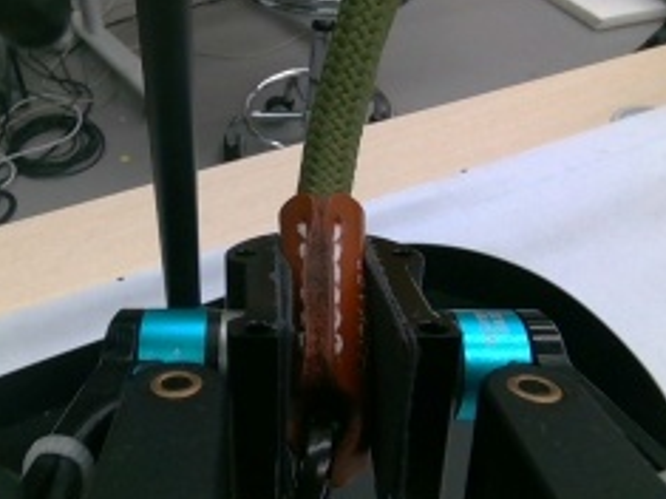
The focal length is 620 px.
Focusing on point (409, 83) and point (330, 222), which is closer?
point (330, 222)

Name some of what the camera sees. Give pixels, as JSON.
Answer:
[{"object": "green cord", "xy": [352, 77]}]

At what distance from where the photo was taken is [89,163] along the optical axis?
139.9 centimetres

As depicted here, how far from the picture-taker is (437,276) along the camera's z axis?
11.06 inches

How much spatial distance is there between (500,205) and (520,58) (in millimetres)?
1636

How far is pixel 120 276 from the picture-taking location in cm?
29.2

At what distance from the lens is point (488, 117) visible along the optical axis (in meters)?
0.44

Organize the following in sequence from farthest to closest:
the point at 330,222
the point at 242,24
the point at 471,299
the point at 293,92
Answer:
the point at 242,24
the point at 293,92
the point at 471,299
the point at 330,222

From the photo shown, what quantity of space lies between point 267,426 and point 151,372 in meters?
0.02

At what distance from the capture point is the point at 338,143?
9.8cm

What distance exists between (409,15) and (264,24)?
0.45 meters

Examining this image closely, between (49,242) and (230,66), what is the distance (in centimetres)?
147.7

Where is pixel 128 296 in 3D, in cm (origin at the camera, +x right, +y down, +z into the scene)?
(-9.7, 2.2, 28.3)

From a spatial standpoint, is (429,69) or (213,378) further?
(429,69)

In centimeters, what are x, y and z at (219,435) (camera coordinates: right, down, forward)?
(-1.2, 1.9, 6.1)

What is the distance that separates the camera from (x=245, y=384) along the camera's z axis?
7.7 centimetres

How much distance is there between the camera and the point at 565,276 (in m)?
0.31

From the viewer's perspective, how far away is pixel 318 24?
45.61 inches
